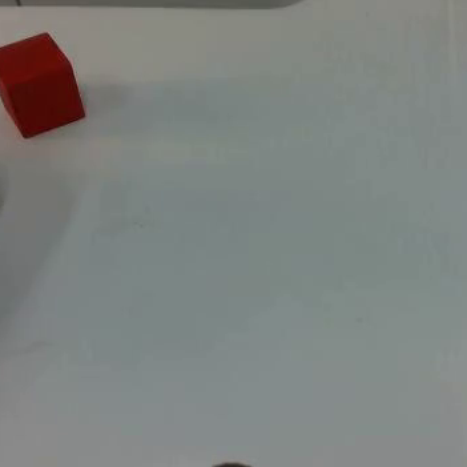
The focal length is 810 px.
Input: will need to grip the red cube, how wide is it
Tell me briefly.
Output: The width of the red cube is 2.2 inches.
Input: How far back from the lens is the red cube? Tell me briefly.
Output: The red cube lies at roughly 22.8 inches from the camera.
